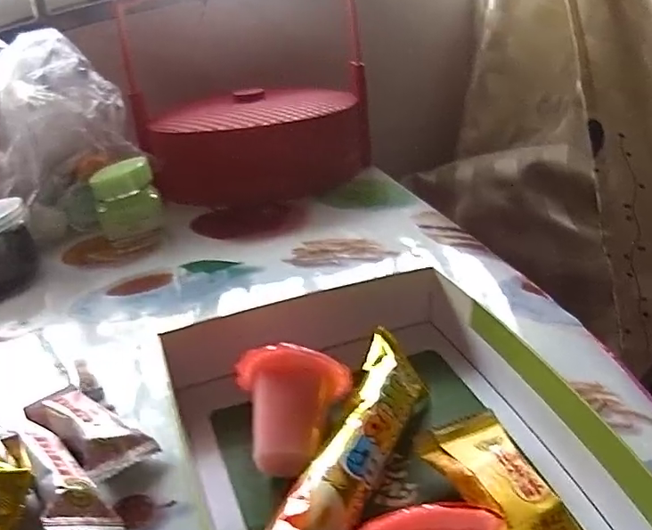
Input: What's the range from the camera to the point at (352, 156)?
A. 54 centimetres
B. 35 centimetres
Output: A
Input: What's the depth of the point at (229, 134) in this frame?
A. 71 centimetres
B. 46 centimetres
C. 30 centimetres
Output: B
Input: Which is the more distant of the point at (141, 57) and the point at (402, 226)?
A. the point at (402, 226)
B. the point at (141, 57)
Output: B
